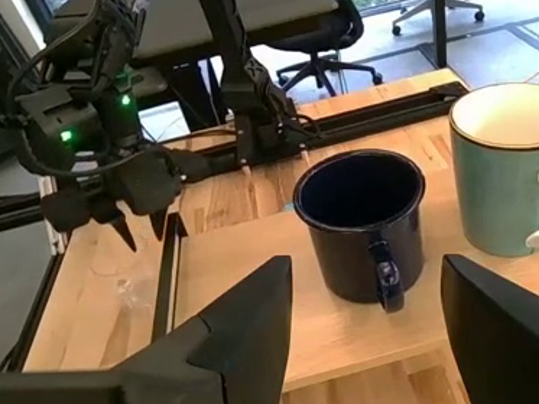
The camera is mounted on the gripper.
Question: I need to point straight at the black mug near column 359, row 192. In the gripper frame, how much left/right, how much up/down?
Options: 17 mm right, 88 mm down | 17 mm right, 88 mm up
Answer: 17 mm right, 88 mm down

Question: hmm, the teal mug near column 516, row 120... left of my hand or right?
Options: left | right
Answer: right

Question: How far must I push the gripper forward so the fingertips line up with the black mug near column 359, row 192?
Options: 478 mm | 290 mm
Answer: 290 mm

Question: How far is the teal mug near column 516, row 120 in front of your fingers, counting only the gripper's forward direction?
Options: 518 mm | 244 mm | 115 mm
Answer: 244 mm

